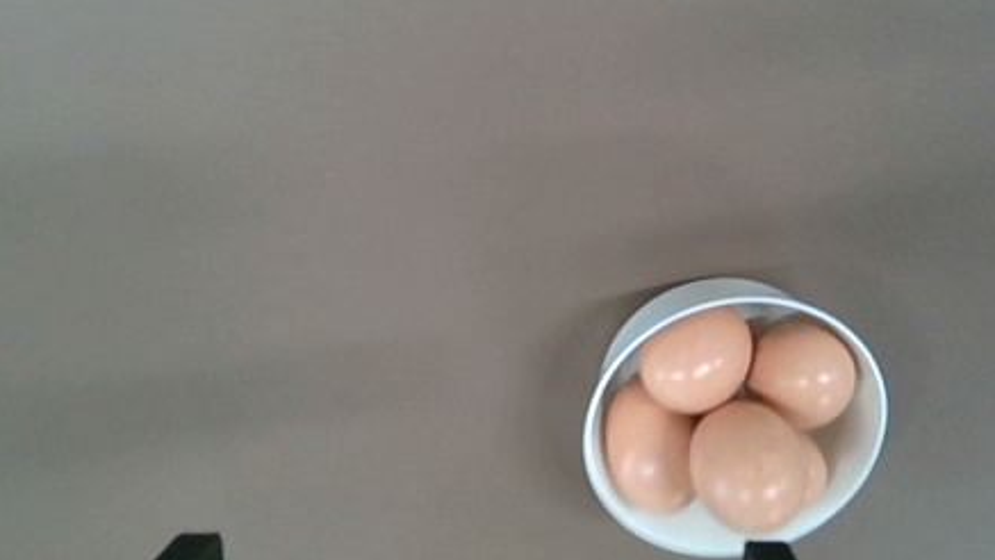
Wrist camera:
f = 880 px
Taking the bowl at pixel (x=850, y=440) as the fixed target, in which direction, right or left, must the brown egg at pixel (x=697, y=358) travel within the frame?
Right
Would the fingertips undershoot the bowl at pixel (x=850, y=440) if the gripper advanced 20 in?
No
